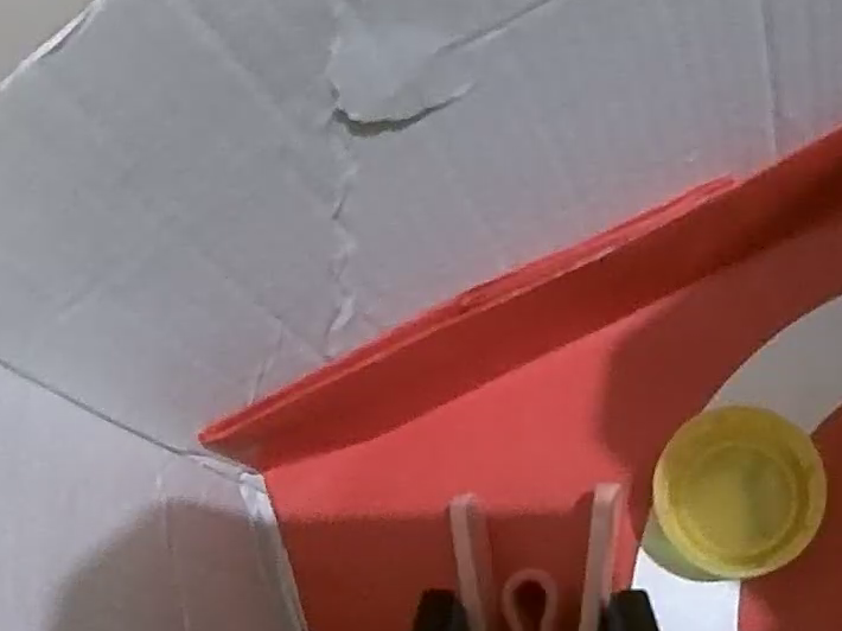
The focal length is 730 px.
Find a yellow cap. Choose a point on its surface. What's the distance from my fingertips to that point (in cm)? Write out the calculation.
Where the fingertips would meet: pixel (530, 608), depth ≈ 13.1 cm
Yellow cap: pixel (739, 486), depth ≈ 12.6 cm
Ahead = object depth − fingertip depth = 12.6 − 13.1 = -0.5 cm
Right of the fingertips ≈ 3.7 cm
Down from the fingertips ≈ -2.3 cm
Distance = √(ahead² + right² + down²) = √((-0.5)² + 3.7² + (-2.3)²) = 4.4 cm
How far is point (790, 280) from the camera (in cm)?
14.2
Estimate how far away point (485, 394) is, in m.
0.153
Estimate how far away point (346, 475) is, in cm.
15.6
